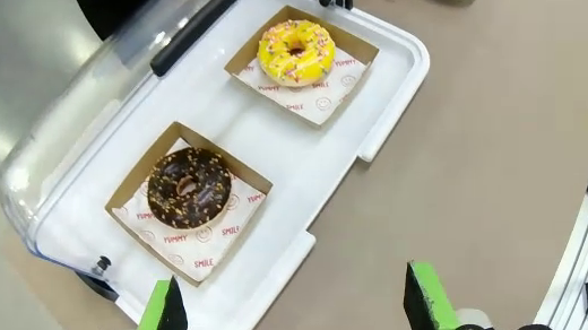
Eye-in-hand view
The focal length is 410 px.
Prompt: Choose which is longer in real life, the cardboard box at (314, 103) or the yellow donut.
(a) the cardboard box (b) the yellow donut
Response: (a)

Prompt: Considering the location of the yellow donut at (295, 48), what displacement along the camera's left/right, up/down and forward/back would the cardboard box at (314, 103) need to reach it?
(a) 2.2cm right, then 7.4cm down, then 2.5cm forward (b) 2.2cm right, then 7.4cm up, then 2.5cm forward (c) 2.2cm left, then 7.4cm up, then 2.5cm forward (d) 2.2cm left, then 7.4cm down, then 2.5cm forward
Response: (c)

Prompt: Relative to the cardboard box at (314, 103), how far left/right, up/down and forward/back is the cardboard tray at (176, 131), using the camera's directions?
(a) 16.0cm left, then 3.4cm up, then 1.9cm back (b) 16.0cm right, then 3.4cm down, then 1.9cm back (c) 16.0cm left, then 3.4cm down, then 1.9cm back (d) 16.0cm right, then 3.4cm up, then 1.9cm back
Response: (c)

